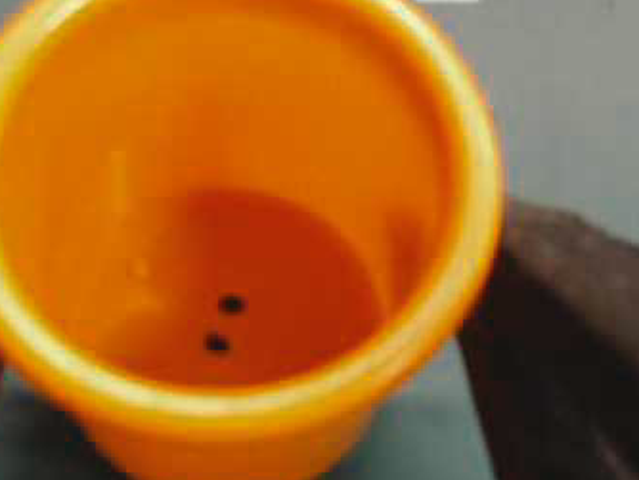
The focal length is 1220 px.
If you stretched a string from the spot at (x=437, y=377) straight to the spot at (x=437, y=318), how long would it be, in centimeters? 5.8 centimeters.
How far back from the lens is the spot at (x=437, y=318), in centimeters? 11.5 centimeters.
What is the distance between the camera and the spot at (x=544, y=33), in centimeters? 20.3 centimeters.
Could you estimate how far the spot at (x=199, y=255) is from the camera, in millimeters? 165 millimeters.
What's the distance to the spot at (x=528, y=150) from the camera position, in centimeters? 19.2 centimeters.
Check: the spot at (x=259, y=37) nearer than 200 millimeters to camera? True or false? True.
